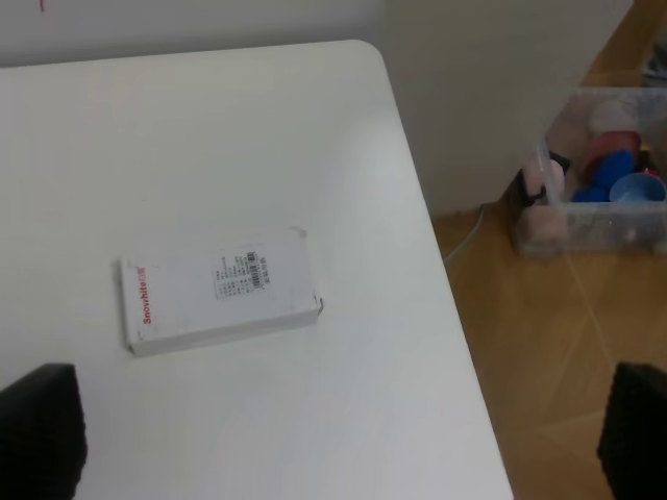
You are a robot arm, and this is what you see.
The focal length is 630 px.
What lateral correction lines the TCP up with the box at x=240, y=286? 7.8 cm to the left.
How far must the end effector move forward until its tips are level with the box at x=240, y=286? 36.6 cm.
